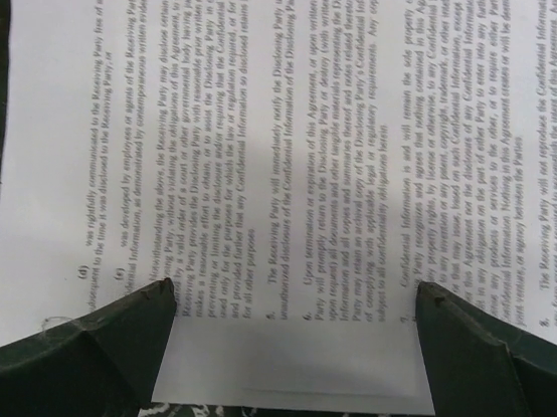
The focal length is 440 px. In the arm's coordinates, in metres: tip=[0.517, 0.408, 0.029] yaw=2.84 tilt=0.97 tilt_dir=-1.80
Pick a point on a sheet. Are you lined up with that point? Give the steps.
Sheet: pixel (303, 151)
Where the gripper would land if lowered vertically: (294, 291)
Gap right in the picture ~ 0.003 m
Gap up in the picture ~ 0.050 m
Picture right, in the arm's axes = (cos(yaw), sin(yaw)) = (cos(2.84), sin(2.84)) = (-0.955, 0.297)
Picture up, in the arm's axes = (-sin(yaw), cos(yaw)) = (-0.297, -0.955)
Move = gap right * picture right + gap up * picture up = 0.003 * (-0.955, 0.297) + 0.050 * (-0.297, -0.955) = (-0.018, -0.047) m
Goal = tip + move = (0.517, 0.408) + (-0.018, -0.047) = (0.499, 0.361) m
Length of the move = sqrt((-0.018)**2 + (-0.047)**2) = 0.050 m
Lined up (within 0.02 m)? 0.050 >= 0.02, so no
